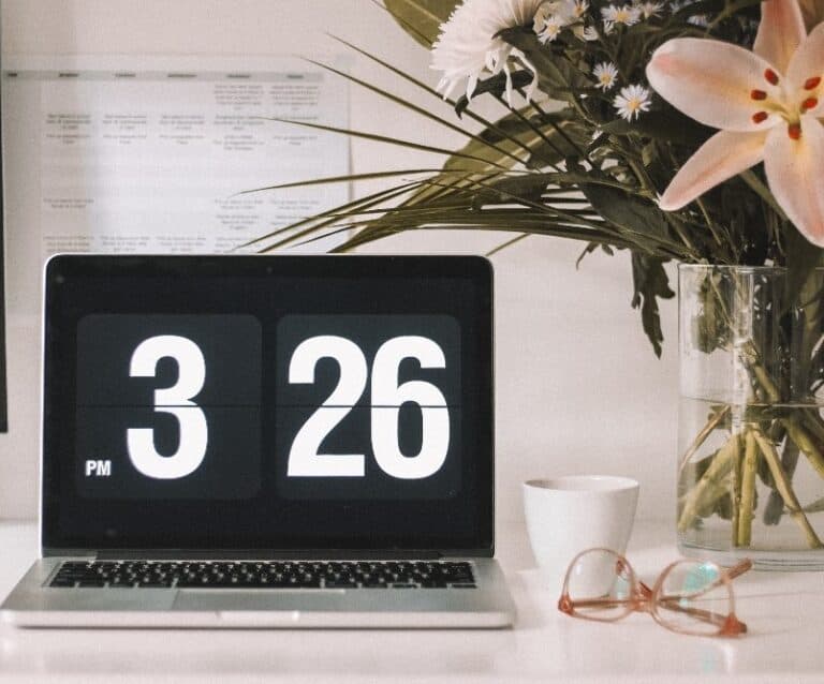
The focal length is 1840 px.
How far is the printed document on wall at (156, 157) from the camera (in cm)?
141.5
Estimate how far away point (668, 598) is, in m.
1.13
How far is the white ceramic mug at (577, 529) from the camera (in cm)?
119.5
